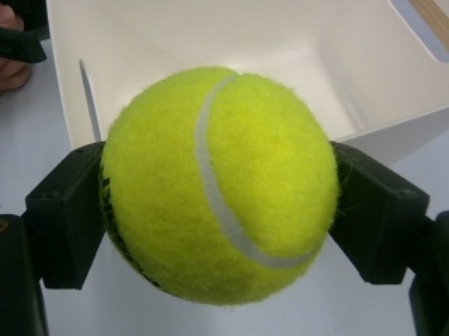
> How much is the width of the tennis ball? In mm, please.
~61 millimeters
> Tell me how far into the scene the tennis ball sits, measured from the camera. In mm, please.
~65 millimeters
